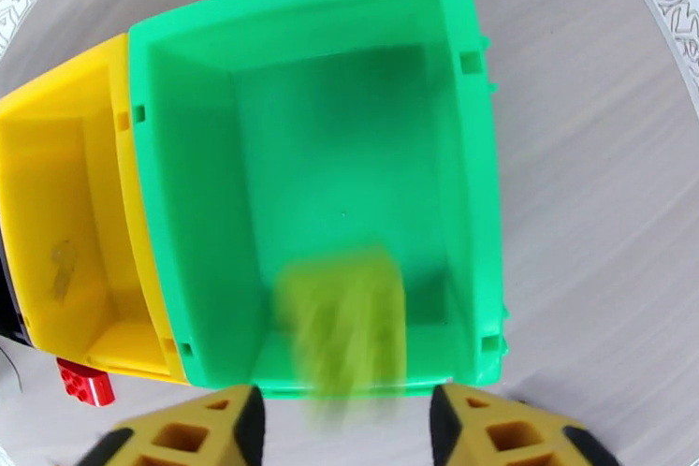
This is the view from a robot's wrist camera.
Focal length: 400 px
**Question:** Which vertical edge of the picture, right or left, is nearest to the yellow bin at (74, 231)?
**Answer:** left

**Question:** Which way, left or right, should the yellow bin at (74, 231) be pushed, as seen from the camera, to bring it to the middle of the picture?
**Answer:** right

